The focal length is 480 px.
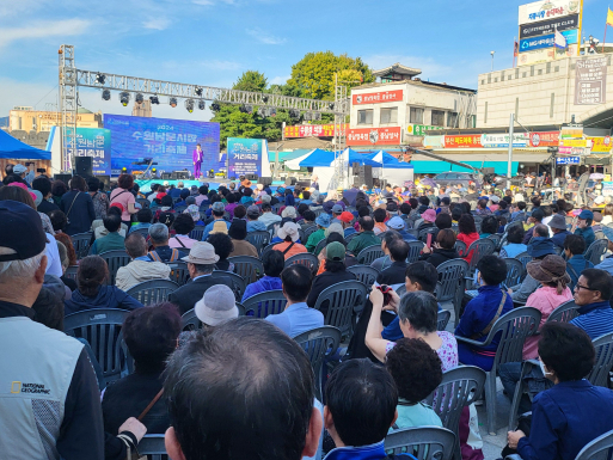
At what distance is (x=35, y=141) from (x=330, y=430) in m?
56.1

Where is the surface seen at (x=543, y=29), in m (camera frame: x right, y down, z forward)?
(19.16, -16.27, 37.68)

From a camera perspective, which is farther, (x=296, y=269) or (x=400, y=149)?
(x=400, y=149)

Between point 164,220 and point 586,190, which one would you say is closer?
point 164,220

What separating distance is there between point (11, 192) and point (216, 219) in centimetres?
362

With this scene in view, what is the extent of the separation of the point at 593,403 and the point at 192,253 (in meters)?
3.04

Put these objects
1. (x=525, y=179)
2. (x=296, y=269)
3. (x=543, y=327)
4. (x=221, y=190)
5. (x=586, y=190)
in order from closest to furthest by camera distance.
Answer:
(x=543, y=327) → (x=296, y=269) → (x=221, y=190) → (x=586, y=190) → (x=525, y=179)

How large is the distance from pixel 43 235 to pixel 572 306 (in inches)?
153

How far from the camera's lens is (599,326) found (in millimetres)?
3470

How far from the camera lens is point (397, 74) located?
140ft

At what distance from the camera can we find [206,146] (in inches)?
968

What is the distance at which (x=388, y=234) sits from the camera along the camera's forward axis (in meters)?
5.96

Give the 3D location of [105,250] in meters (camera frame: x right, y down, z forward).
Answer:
(-2.37, 0.24, 5.71)

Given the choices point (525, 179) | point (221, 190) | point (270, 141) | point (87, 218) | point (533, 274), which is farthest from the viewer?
point (270, 141)

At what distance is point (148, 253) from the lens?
4978 millimetres

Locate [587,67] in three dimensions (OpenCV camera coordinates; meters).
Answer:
(19.20, -11.12, 31.83)

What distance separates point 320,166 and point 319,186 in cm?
91

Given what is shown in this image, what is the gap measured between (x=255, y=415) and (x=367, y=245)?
5.76 meters

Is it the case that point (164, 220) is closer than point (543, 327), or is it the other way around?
point (543, 327)

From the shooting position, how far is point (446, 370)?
262cm

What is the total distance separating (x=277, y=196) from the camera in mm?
12542

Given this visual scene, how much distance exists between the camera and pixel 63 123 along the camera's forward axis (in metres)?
18.7

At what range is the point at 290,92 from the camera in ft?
162
